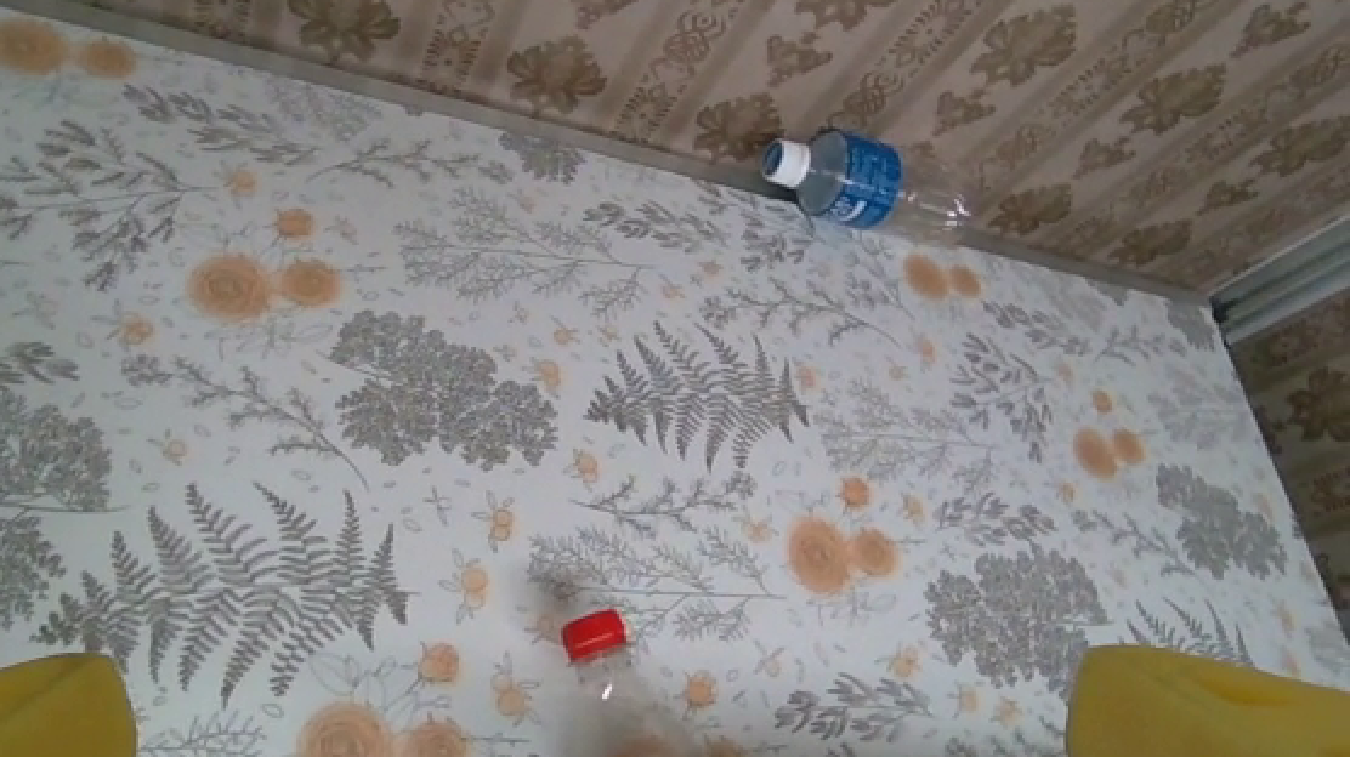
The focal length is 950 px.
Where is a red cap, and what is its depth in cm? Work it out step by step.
Pixel: (598, 632)
Opposite edges: (563, 644), (623, 624)
Size in the image = √((623 - 563)² + (644 - 624)²) = 63 px
Physical size ≈ 2.9 cm
Distance from the camera = focal length × physical size / size in the image = 950 × 2.9 / 63 = 43.7 cm
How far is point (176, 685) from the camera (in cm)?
40.2
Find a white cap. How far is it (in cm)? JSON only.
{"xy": [785, 158], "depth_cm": 65.4}
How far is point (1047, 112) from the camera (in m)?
0.680
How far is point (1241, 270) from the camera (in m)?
0.873
